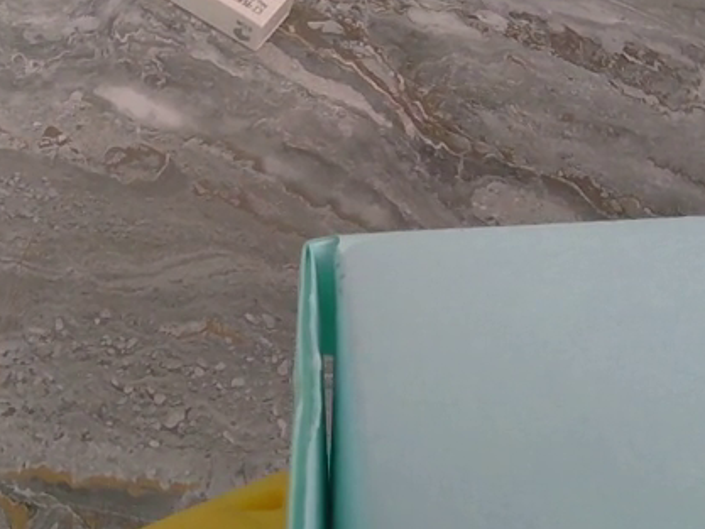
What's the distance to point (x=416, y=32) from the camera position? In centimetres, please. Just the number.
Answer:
31.4
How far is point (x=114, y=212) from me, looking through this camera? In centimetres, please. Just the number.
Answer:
22.2
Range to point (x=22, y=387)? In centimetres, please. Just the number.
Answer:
18.7
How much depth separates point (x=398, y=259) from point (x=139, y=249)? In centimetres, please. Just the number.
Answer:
15.1
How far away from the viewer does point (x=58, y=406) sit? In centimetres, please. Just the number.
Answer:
18.8
